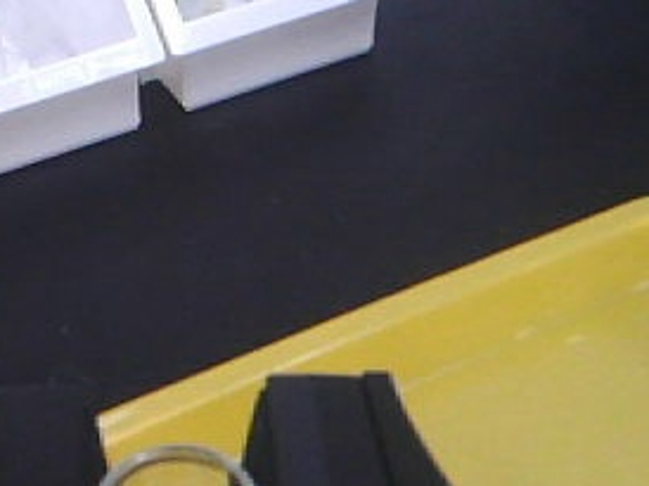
depth reading for the surface at x=645, y=266	55.4 cm
the surface at x=505, y=162 camera range	64.0 cm
farther target (the surface at x=328, y=245, the surface at x=150, y=105)	the surface at x=150, y=105
measured distance the surface at x=484, y=136 to the surface at x=328, y=245	12.6 cm
camera depth of the surface at x=484, y=136	65.8 cm
